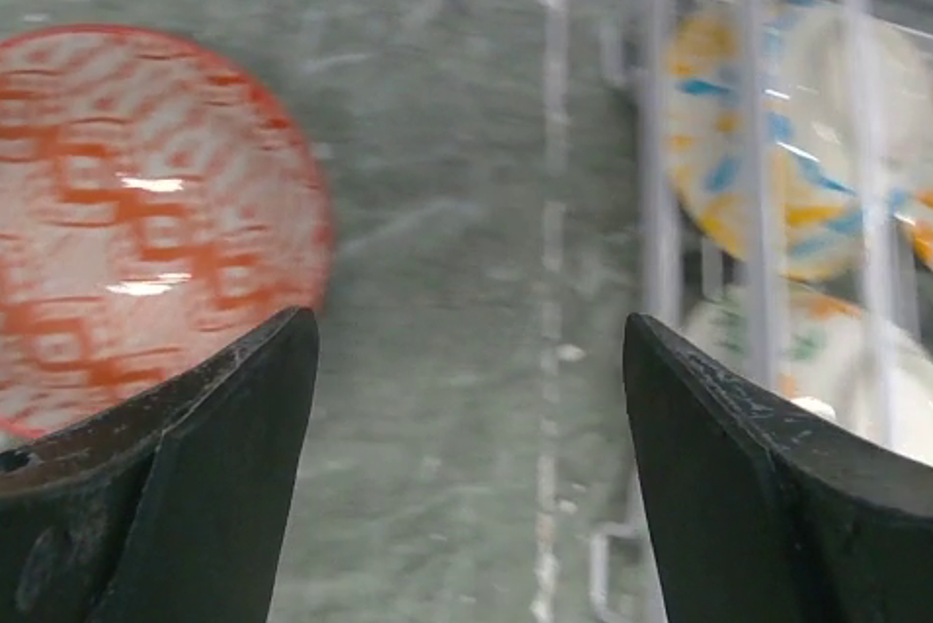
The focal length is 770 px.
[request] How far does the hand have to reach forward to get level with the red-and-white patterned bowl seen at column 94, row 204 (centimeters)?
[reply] Roughly 8.5 cm.
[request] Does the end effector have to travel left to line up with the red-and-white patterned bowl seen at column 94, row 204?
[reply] yes
